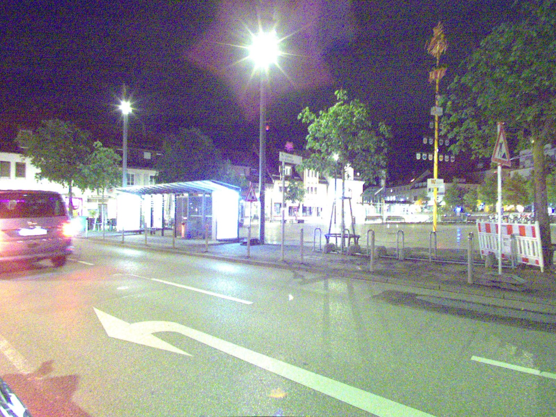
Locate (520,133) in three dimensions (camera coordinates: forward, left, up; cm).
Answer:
(866, -593, 177)

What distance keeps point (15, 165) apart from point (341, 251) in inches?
1381

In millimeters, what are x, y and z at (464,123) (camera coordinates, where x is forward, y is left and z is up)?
(9073, -4792, 2132)

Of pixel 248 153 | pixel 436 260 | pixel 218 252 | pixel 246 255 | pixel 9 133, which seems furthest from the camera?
pixel 248 153

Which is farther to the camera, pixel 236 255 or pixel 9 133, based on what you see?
pixel 9 133

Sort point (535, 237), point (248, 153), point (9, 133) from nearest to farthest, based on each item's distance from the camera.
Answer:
1. point (535, 237)
2. point (9, 133)
3. point (248, 153)

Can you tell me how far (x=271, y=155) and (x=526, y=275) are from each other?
50.6 m

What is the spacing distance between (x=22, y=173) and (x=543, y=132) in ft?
141

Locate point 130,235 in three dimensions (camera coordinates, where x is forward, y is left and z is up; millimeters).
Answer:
(20598, 8913, -1581)

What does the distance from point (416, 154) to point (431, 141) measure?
1556mm

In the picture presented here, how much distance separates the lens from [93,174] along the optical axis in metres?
22.5

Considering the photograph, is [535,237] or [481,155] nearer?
[535,237]

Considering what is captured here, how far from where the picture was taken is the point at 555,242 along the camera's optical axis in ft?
26.7

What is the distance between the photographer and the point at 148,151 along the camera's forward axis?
41.1 metres

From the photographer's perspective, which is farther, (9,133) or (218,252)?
(9,133)

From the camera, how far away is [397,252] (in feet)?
38.3

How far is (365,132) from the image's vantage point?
11664 millimetres

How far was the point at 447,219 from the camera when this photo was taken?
36044mm

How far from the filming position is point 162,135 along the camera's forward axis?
4666 centimetres

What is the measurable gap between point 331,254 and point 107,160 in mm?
19434

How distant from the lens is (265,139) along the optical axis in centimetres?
1411

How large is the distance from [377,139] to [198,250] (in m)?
7.04

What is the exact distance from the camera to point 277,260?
9.87 metres
